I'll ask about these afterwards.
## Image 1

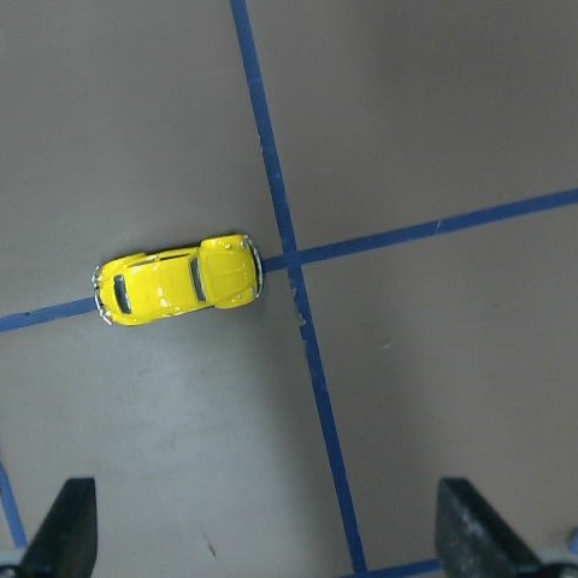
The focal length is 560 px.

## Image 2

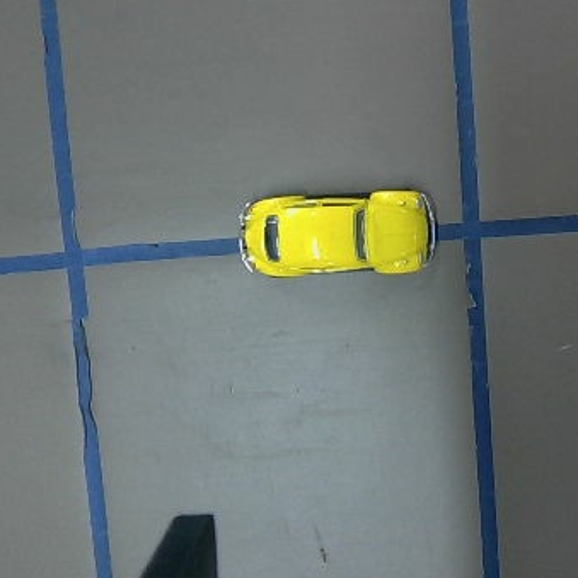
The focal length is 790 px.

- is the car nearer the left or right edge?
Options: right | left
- right
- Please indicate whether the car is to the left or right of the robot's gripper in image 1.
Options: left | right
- left
